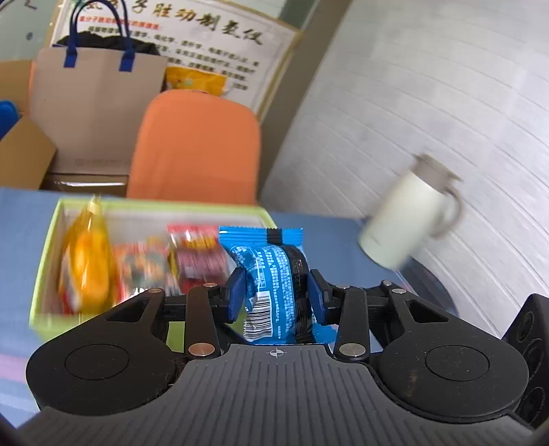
Tell me the distance from the viewpoint to the paper bag at column 96, row 103. I need it in millimeters. Format: JSON
=> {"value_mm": 519}
Find the distance between the orange packet at column 85, row 267 and the camera. I need it in millimeters. Format: JSON
=> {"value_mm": 170}
Is the blue snack packet at column 274, row 281 further back in the scene than the orange chair at column 195, row 144? Format: JSON
=> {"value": false}
What depth does the camera see the spot at column 419, row 309 at? I need it in millimeters. Format: JSON
=> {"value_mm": 83}
How far off is the white jug at column 408, row 219 from whoever took this picture? I need it in millimeters. Format: JSON
=> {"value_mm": 484}
What is the direct line distance between the white jug at column 408, row 219 and the spot at column 281, row 154? I need it in millimeters. Format: JSON
=> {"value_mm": 768}
Depth ordering question: the spot at column 475, row 147 in front of the poster at column 219, row 37 relative to the camera? Format: JSON
=> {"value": true}
